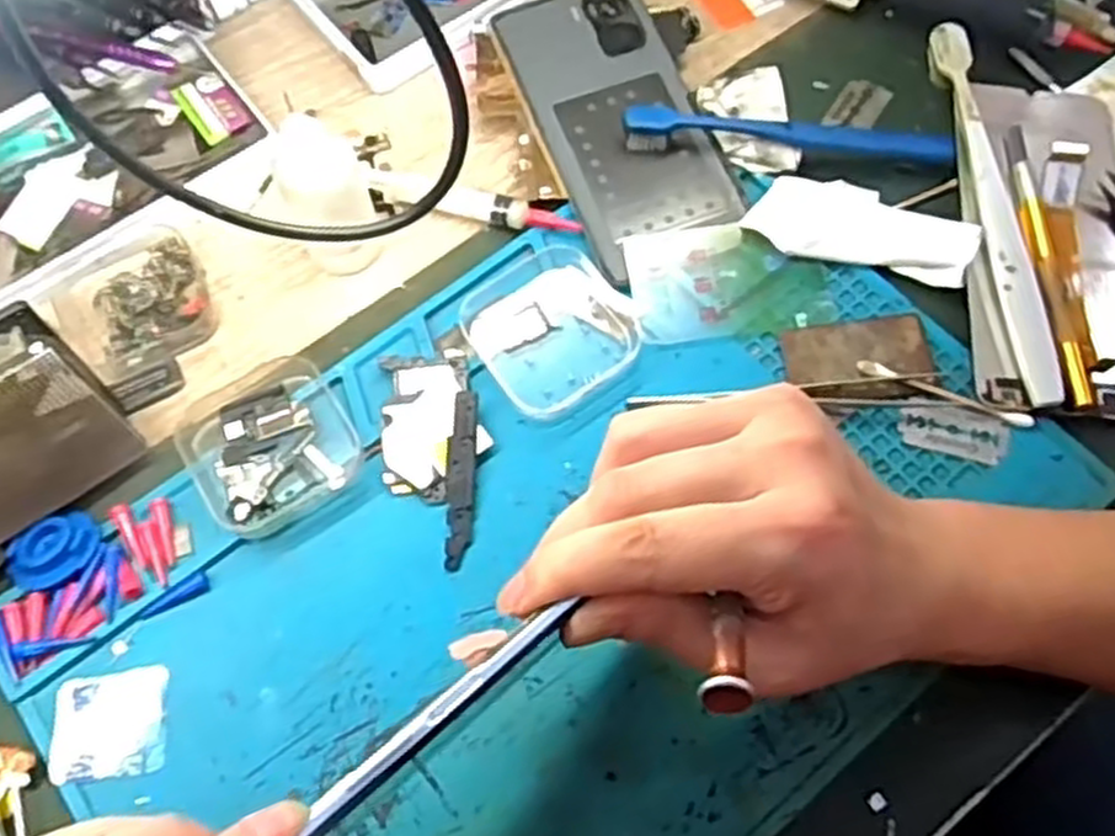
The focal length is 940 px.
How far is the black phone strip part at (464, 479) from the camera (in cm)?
37.6
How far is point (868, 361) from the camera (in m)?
0.391
